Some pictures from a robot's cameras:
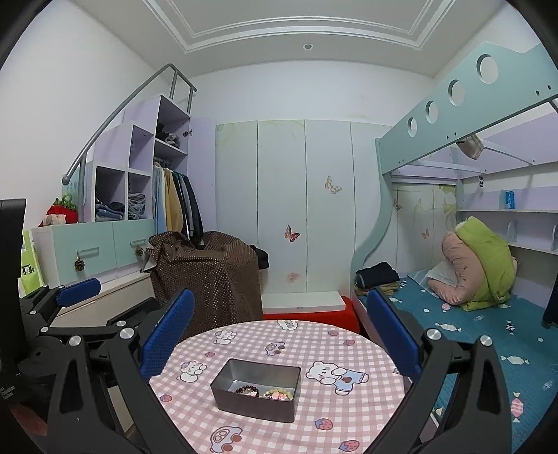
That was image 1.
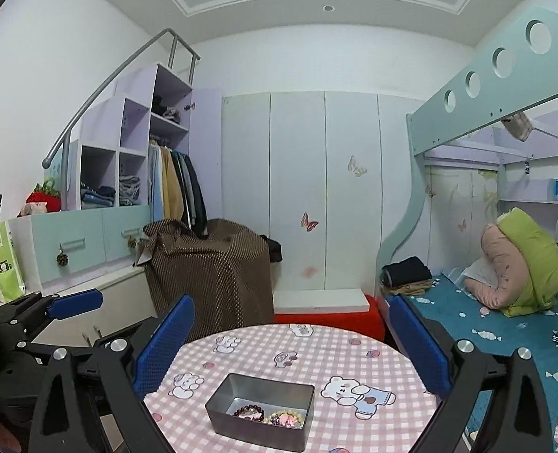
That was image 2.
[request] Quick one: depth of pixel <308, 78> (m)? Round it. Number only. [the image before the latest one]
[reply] 1.6
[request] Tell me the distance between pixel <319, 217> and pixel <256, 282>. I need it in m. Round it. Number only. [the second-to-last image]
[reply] 0.7
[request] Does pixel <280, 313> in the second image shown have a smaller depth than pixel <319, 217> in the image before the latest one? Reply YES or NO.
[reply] YES
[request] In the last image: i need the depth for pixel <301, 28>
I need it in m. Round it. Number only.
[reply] 1.5
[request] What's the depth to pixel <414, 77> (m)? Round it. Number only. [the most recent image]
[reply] 1.4
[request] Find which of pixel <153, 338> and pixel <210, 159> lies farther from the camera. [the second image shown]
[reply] pixel <210, 159>
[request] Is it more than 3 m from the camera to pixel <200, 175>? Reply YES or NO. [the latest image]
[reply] NO
